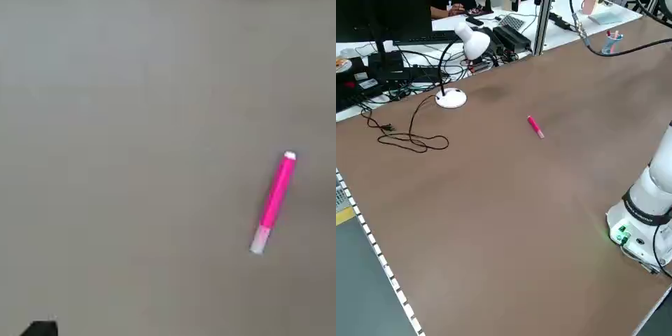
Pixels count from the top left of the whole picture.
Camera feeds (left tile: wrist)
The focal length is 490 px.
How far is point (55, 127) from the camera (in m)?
0.585
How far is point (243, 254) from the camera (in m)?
0.618
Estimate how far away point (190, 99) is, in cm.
58.0
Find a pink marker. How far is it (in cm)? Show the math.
Position in the image: (273, 204)
Edge pixels: (255, 253), (291, 151)
Apparent span = √((291 - 255)² + (253 - 151)²) = 108 px
Physical span ≈ 13.5 cm
Distance = focal length × physical span / apparent span = 490 × 13.5 / 108 = 61.2 cm
